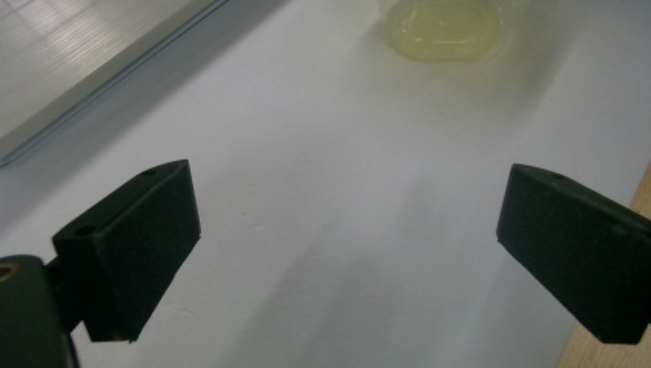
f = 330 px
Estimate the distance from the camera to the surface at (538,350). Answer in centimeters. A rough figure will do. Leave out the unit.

12

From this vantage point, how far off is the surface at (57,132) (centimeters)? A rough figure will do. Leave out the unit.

20

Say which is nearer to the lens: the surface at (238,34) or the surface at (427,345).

surface at (427,345)

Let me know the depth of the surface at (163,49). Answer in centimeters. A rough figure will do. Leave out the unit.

23

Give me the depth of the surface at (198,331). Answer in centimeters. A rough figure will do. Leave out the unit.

13

